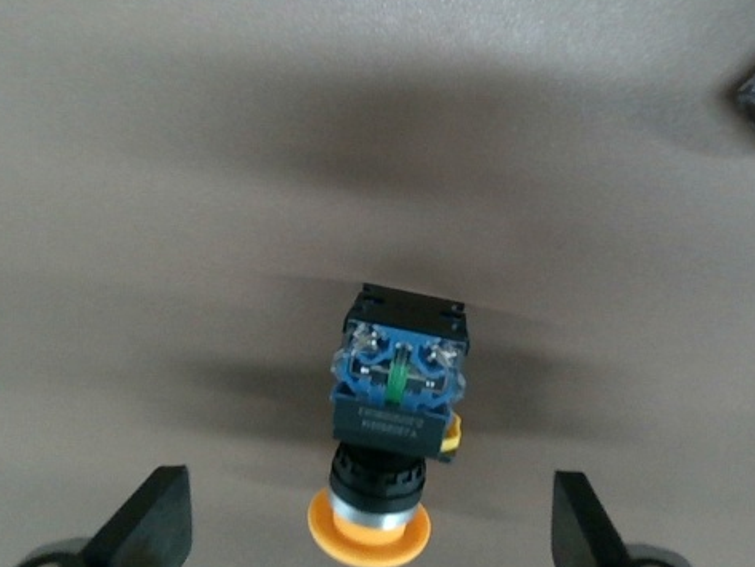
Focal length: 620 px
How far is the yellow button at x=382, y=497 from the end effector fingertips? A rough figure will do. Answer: Around 0.02 m, I'd say.
